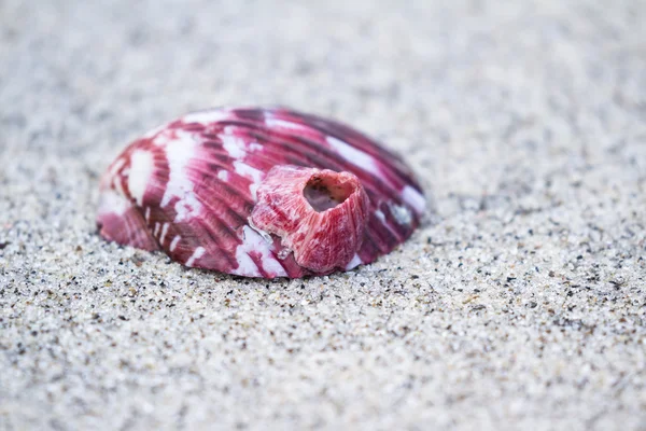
how long is the seashell @ (x=258, y=195) actually, not in the image
Measure in cm.
4.2
